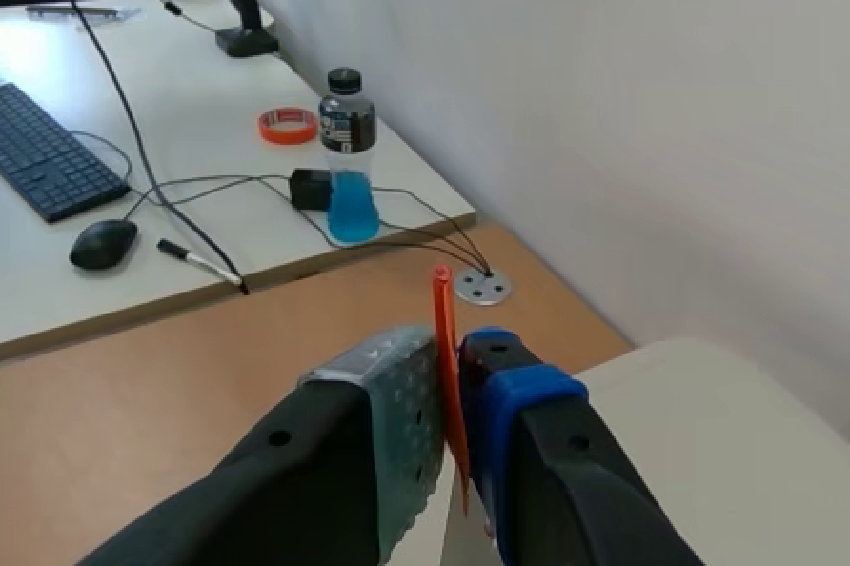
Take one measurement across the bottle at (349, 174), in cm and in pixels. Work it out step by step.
True size ≈ 22.4 cm
Endpoints: (347, 69), (351, 240)
Size in the image = √((351 - 347)² + (240 - 69)²) = 171 px
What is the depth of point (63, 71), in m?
1.28
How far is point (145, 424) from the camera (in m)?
0.76
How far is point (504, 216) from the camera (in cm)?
106.5
